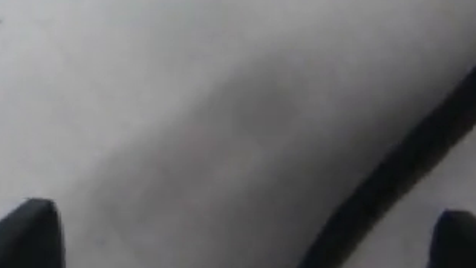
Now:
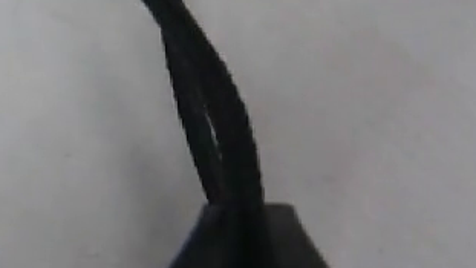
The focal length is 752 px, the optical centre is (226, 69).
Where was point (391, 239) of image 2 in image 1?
out of view
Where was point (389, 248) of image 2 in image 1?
out of view
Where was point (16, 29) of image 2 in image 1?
out of view
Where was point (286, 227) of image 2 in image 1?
on the gripper
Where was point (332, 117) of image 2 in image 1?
out of view
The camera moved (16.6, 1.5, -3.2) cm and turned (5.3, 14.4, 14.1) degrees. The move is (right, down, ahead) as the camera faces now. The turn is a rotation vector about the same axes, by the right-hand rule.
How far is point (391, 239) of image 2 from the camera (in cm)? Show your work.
In image 1: out of view, so can't triangulate
Estimated depth ≈ 21.5 cm
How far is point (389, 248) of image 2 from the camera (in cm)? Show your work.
In image 1: out of view, so can't triangulate
Estimated depth ≈ 21.5 cm
